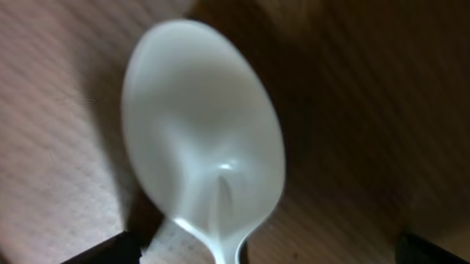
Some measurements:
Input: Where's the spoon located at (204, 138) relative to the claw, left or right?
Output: Left.
